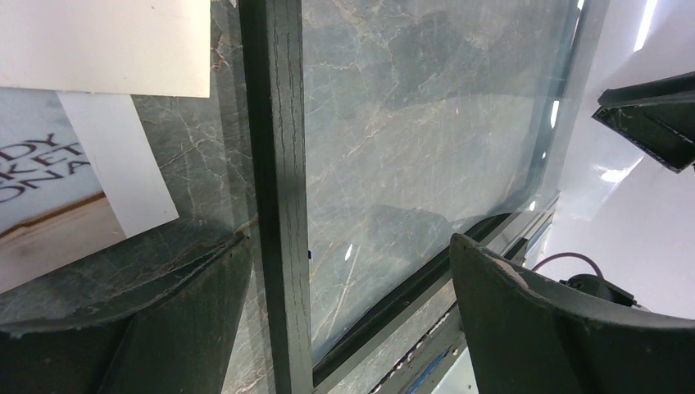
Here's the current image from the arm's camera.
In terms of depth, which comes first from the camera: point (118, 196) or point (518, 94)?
Point (118, 196) is closer to the camera.

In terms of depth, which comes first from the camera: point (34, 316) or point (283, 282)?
Point (34, 316) is closer to the camera.

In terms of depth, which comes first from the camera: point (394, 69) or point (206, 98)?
Point (206, 98) is closer to the camera.

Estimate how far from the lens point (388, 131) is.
0.205 m.

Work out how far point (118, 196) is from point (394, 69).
My estimate is 0.144 m.

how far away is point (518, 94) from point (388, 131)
It comes to 0.215 m.

